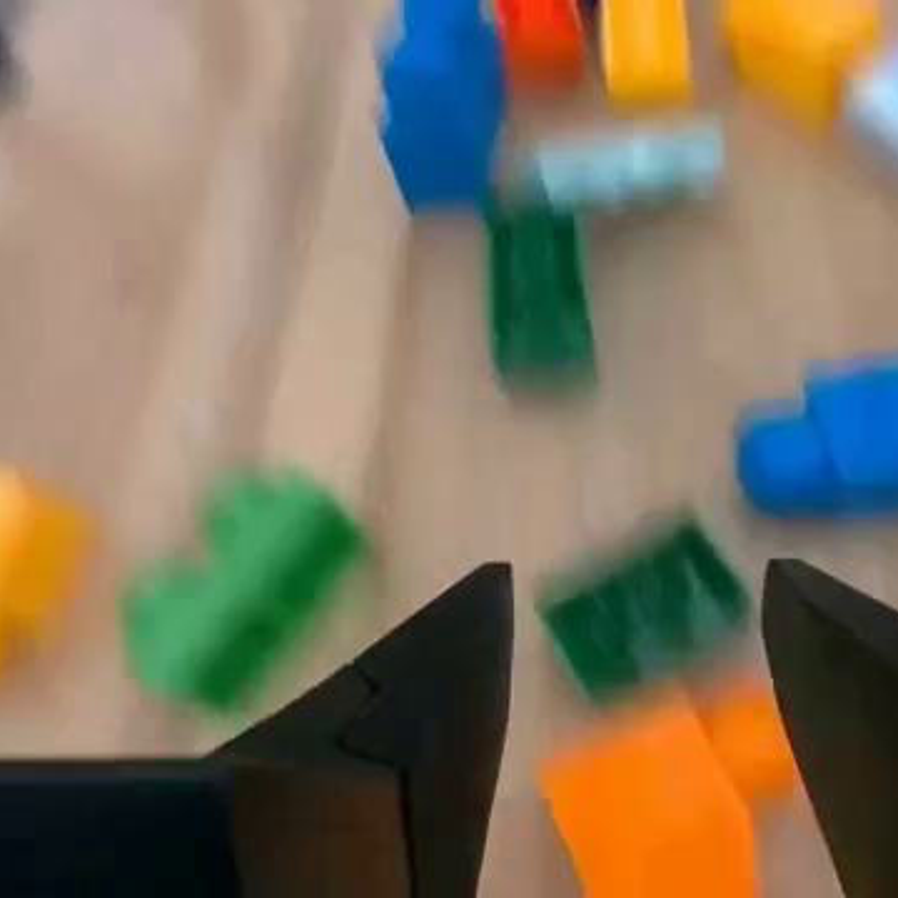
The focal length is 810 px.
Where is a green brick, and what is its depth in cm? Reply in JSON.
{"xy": [639, 614], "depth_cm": 20.0}
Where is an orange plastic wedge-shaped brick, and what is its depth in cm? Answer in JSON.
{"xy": [644, 801], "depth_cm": 17.0}
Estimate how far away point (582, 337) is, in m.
0.24
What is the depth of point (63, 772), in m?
0.04
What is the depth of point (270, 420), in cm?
26.6
